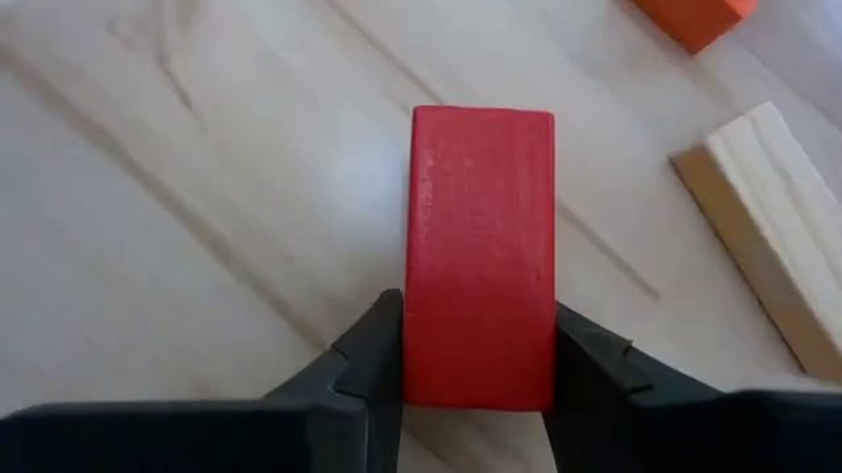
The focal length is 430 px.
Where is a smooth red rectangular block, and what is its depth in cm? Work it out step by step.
Location: (483, 250)
Edge pixels: (476, 408), (485, 108)
Size in pixels = √((485 - 476)² + (408 - 108)²) = 300 px
Physical size ≈ 6.0 cm
Depth = focal length × physical size / size in pixels = 430 × 6.0 / 300 = 8.6 cm
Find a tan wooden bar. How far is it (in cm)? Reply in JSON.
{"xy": [770, 224], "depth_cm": 10.9}
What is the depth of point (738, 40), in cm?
13.1
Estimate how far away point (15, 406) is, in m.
0.099
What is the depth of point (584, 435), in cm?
7.1
